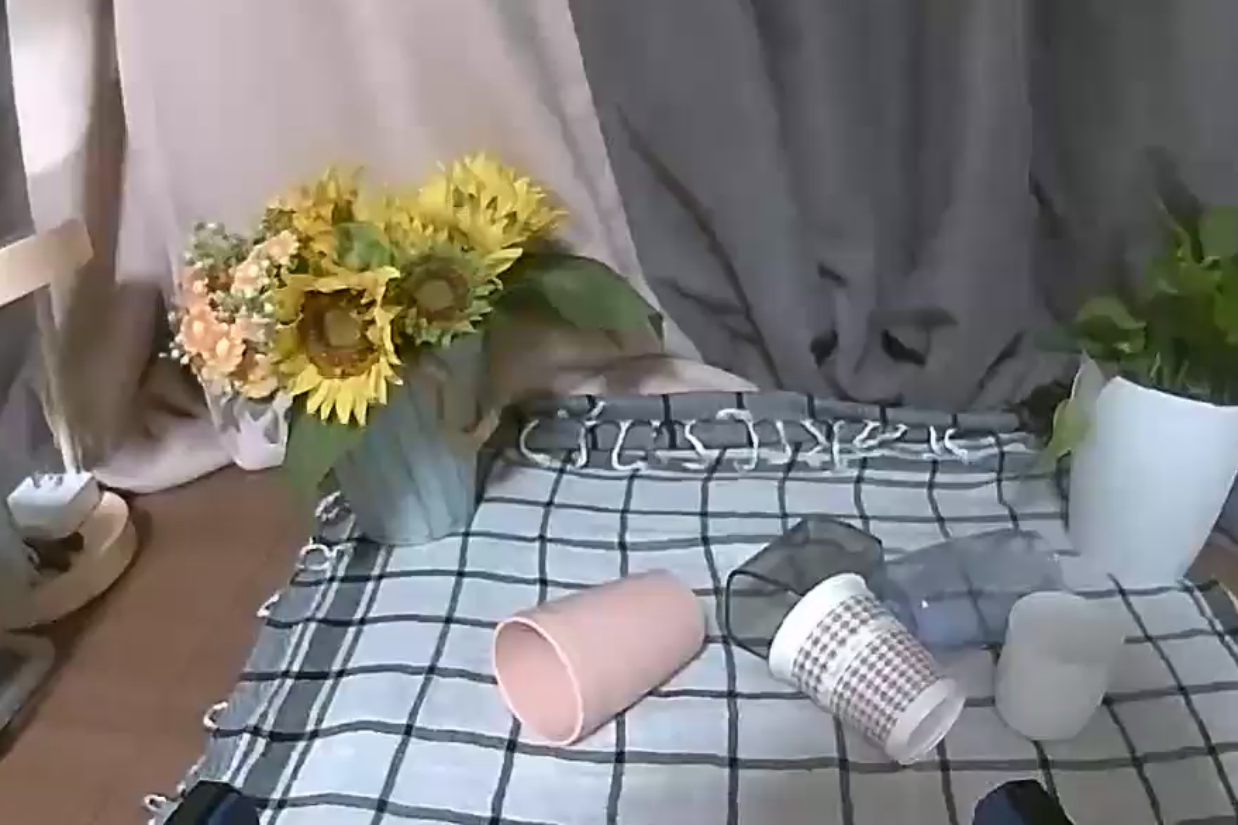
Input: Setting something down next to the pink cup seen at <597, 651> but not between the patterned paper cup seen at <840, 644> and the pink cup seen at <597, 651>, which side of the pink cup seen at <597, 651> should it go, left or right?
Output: Left.
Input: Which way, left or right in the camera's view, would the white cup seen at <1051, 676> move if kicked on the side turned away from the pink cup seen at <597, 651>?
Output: Left.
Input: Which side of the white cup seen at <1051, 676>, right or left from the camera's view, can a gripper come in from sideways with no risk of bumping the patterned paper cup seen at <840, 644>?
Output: Right.
